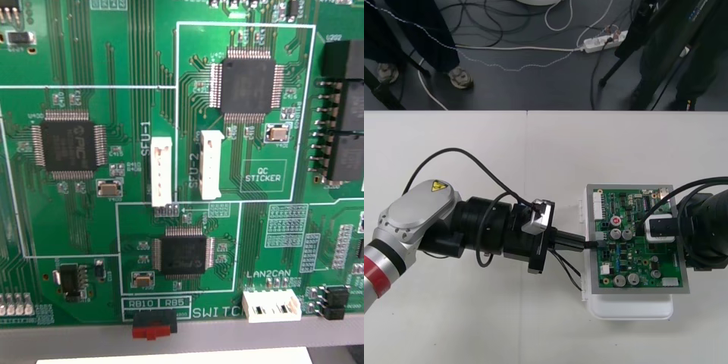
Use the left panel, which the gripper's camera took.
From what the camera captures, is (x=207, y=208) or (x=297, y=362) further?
(x=297, y=362)

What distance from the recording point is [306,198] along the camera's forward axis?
6.5 cm

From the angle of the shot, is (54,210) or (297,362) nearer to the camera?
(54,210)

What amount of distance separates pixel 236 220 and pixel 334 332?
1.74 inches

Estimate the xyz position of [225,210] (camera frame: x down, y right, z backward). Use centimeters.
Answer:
(0.6, 0.9, -6.5)

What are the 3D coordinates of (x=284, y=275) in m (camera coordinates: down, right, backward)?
(0.022, 0.024, -0.073)

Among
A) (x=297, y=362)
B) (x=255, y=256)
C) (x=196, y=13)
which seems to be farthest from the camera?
(x=297, y=362)

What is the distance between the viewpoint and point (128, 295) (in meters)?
0.071

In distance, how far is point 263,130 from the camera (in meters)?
0.059

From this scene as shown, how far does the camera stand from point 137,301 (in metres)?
0.072

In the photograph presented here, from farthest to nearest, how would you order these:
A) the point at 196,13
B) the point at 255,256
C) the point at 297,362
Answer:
the point at 297,362 > the point at 255,256 > the point at 196,13

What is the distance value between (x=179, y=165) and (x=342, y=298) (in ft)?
0.171

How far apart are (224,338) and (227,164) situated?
4.7 cm

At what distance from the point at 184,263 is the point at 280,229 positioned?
2.3cm

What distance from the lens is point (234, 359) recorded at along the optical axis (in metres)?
0.273

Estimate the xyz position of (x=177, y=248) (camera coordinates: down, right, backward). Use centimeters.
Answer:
(1.4, -0.1, -6.6)

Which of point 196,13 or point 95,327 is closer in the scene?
point 196,13

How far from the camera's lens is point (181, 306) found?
74 mm

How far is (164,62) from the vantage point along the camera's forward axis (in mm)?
52

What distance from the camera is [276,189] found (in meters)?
0.064

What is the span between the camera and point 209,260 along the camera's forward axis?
0.069 meters

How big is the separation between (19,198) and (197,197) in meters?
0.037
